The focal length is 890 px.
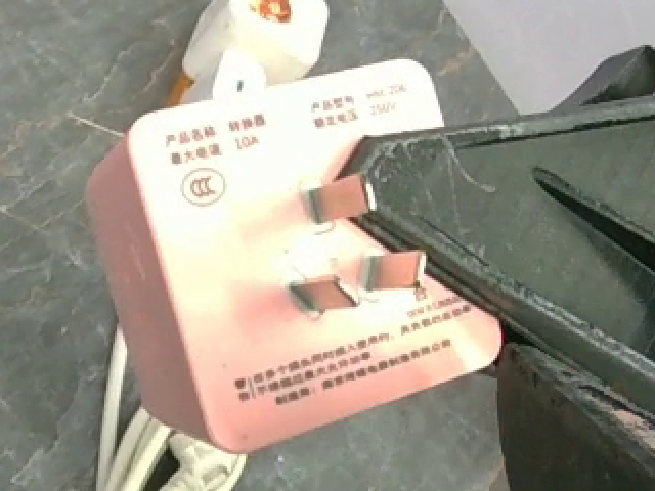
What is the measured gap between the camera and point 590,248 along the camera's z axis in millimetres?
168

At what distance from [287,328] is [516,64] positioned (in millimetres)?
670

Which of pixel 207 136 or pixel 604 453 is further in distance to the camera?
pixel 207 136

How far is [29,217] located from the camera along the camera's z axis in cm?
43.1

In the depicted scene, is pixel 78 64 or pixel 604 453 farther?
pixel 78 64

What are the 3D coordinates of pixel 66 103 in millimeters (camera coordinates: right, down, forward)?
(-145, -78, 478)

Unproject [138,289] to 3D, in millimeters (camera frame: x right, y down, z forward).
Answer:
(-34, 8, 156)

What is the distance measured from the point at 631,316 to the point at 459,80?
1.884 ft

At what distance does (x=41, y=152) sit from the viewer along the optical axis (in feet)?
1.488

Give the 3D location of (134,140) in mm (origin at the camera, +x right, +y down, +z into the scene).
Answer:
(-33, -18, 147)

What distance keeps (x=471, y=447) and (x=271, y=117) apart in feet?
1.378

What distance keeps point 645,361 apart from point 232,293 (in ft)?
0.241

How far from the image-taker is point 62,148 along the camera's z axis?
1.519 feet

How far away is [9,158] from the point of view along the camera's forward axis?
0.440 metres

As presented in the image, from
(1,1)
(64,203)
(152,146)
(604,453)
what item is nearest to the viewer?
(604,453)

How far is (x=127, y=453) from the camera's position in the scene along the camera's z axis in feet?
1.267

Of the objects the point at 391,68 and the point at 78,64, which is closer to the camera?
the point at 391,68

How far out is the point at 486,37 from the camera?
789 mm

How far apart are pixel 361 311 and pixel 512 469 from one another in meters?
0.036

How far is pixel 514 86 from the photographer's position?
2.594 ft

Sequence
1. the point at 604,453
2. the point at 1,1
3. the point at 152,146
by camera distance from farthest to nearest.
the point at 1,1
the point at 152,146
the point at 604,453

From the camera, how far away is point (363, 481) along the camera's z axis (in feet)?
1.567
